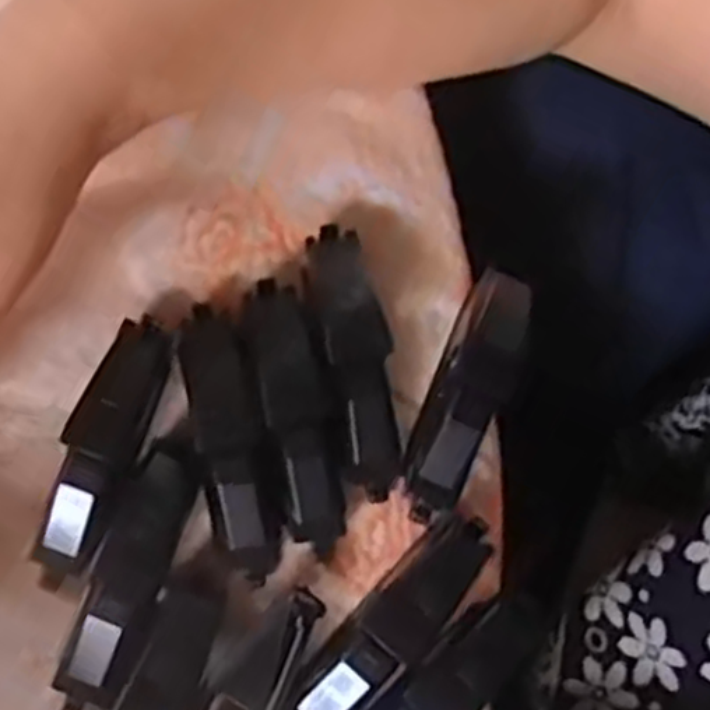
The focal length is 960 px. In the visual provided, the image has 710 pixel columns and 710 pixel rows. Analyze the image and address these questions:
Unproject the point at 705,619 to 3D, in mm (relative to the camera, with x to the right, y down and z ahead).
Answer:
(108, 83, 309)

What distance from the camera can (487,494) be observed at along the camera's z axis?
0.29 metres

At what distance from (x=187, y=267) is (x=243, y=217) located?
24 millimetres

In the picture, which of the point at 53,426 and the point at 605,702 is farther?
the point at 605,702

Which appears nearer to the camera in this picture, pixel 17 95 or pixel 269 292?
pixel 17 95

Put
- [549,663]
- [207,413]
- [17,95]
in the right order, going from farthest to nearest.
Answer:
[549,663], [207,413], [17,95]

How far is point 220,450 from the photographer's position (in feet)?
0.86

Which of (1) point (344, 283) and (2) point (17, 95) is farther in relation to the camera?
(1) point (344, 283)

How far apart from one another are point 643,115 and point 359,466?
0.17m

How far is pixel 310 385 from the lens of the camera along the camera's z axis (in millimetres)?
271

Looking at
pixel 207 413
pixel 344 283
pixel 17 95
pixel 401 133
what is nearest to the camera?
pixel 17 95

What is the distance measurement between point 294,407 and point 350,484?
0.03 m

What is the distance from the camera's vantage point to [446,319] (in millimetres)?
305

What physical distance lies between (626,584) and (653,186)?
0.488 ft

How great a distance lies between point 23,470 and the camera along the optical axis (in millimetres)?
273

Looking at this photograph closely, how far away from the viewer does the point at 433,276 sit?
0.31m

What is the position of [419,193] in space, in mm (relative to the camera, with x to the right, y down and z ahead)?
(20, -50, 314)

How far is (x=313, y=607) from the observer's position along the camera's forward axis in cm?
26.0

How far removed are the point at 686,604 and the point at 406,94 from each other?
0.19 meters

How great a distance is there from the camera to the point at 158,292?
0.30 metres

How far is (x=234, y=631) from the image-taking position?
0.27 m

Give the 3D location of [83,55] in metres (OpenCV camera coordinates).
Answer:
(-0.067, -0.073, 0.237)

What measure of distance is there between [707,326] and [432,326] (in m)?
0.15
